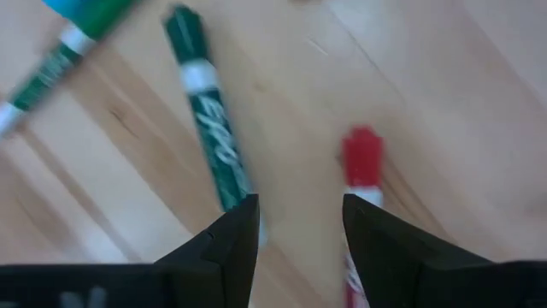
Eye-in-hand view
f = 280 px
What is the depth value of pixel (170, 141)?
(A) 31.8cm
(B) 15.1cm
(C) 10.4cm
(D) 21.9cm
(B)
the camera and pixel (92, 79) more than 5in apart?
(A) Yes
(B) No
(A)
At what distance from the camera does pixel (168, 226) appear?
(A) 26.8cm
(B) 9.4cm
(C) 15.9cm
(C)
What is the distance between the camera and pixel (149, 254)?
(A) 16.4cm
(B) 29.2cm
(A)
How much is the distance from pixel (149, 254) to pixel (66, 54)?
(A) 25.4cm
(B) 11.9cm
(B)
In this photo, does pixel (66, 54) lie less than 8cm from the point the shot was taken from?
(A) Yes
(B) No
(B)
